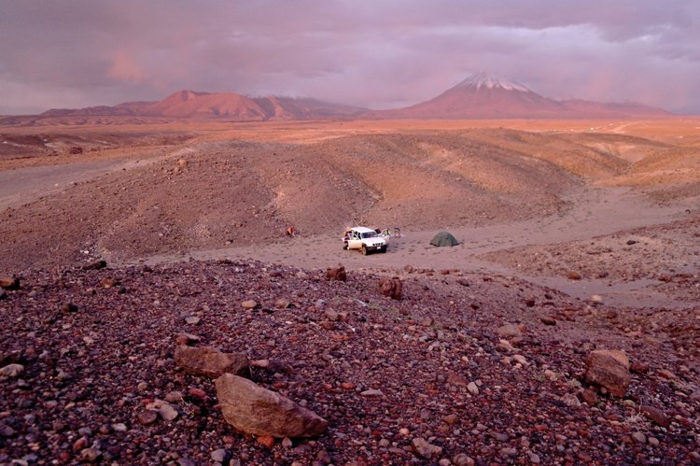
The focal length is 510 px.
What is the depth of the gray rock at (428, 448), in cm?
482.4
